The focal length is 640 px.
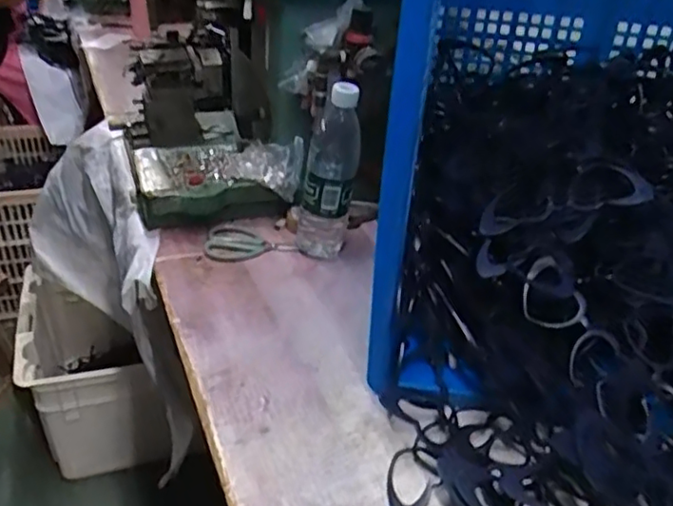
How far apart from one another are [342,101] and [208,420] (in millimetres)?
401

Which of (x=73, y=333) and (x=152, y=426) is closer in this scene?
(x=152, y=426)

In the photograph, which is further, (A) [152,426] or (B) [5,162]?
(B) [5,162]

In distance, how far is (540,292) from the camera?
23.52 inches

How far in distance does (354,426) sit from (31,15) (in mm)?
1930

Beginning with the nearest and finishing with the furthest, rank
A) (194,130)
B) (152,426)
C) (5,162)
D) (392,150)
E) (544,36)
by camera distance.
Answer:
(392,150) < (544,36) < (194,130) < (152,426) < (5,162)

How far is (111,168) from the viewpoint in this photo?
3.564ft

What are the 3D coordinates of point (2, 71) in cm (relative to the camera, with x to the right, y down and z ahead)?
(-97.7, -52.9, 186.3)

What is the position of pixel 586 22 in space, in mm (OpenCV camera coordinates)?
(321, -296, 819)

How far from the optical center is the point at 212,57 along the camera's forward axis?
0.99m

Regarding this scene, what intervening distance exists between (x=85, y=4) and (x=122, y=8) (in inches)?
4.27

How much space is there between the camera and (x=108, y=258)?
127.0 centimetres

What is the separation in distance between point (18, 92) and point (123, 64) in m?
0.72

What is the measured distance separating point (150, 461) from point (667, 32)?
4.166ft

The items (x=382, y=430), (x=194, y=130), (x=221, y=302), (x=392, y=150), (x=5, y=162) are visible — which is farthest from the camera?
(x=5, y=162)

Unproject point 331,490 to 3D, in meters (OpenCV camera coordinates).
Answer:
(-0.005, 0.205, 0.551)

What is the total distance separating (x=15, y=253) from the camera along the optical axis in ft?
5.73

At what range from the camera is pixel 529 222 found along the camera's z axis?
61.0 cm

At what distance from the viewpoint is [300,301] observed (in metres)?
0.80

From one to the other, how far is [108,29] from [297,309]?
1402 mm

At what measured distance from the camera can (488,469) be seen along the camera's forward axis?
54.9cm

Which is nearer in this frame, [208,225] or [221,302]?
[221,302]

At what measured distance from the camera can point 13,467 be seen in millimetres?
1387
